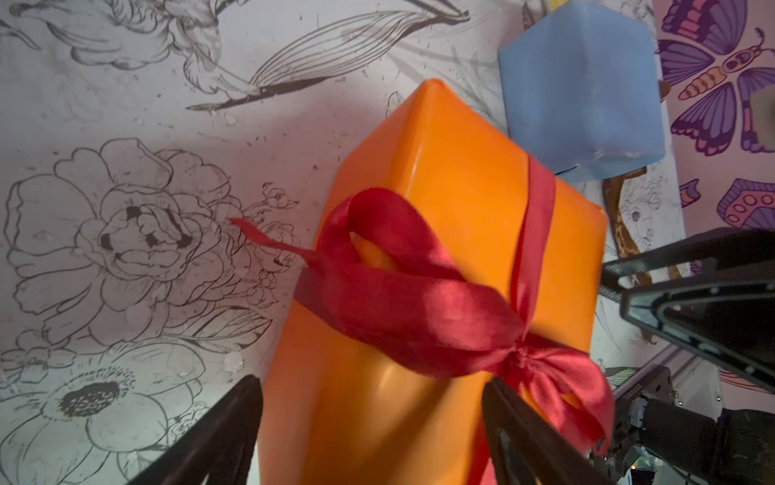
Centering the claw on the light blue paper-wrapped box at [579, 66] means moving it 6.8 in to the right and 4.2 in up.
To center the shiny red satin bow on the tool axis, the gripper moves 0.9 in to the right and 1.0 in up.
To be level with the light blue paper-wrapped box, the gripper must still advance 8.0 in.
